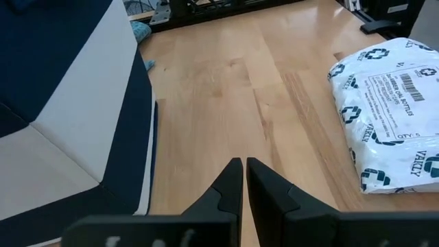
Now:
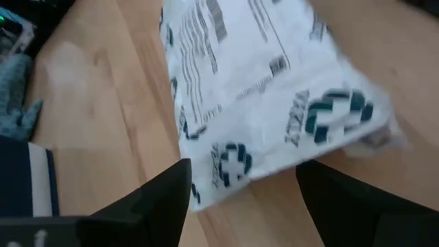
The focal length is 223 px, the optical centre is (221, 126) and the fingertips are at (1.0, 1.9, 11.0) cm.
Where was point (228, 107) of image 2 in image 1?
[427, 136]
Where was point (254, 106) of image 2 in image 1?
out of view
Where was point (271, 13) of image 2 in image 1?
out of view
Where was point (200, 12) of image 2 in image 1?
[394, 80]
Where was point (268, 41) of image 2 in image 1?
out of view
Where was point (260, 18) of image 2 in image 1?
out of view
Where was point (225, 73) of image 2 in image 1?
[423, 118]
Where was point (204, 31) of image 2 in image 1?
[396, 91]
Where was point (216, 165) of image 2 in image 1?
[421, 163]
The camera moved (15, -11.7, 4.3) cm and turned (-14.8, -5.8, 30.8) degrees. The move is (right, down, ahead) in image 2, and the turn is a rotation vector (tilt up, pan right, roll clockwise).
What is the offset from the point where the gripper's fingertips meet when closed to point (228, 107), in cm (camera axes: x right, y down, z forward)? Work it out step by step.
Same point in image 1: (427, 136)
Lens distortion: small
With the camera's turn undone = (427, 136) rotated by (14.8, 5.8, -30.8) degrees = (449, -60)
Parallax in x = 449 − 228 = 221 px
Pixels from centre = 449 − 221 = 228 px
Depth = (focal length × move right − pixels from centre × move ahead) ÷ parallax = (223 × 15 − 228 × 4.3) ÷ 221 = (3345 − 980.4) ÷ 221 = 2364.6 ÷ 221 = 10.7 cm
Right of the camera = (x − centre x) × depth ÷ focal length = (228 − 221) × 10.7 ÷ 223 = 0.3 cm
Down from the camera = (y − centre y) × depth ÷ focal length = (107 − 126) × 10.7 ÷ 223 = -0.9 cm
From the fingertips = (right, down, depth) − fingertips = (0.3, -0.9, 10.7) − (1.0, 1.9, 11.0) = (-0.7, -2.8, -0.3) cm
If I closed now, would that point be between the fingertips? no
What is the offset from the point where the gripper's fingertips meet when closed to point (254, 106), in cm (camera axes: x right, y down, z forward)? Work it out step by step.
Same point in image 1: out of view, so can't triangulate
Depth ≈ 9.5 cm
Right of the camera = (x − centre x) × depth ÷ focal length = (254 − 221) × 9.5 ÷ 223 = 1.4 cm
Down from the camera = (y − centre y) × depth ÷ focal length = (106 − 126) × 9.5 ÷ 223 = -0.9 cm
From the fingertips = (right, down, depth) − fingertips = (1.4, -0.9, 9.5) − (1.0, 1.9, 11.0) = (0.4, -2.8, -1.5) cm
If I closed now, would that point be between the fingertips? no
